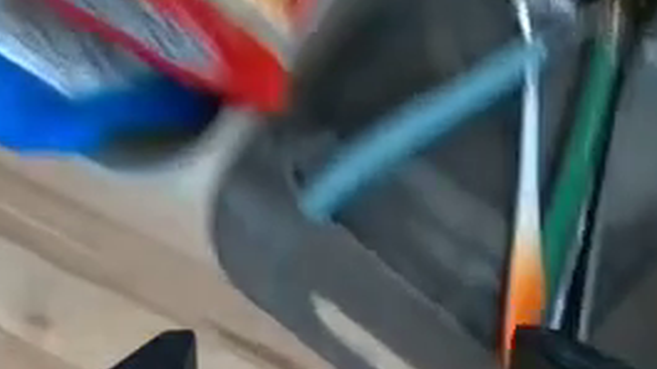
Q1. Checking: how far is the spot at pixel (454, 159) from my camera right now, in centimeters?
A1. 26.4 cm

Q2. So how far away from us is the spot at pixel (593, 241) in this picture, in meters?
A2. 0.263 m

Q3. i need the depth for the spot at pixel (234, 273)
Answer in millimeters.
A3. 274 mm

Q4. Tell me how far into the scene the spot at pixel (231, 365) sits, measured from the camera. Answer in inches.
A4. 11.1 in

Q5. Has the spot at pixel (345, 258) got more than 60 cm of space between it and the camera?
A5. no

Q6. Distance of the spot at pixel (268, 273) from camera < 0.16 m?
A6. no

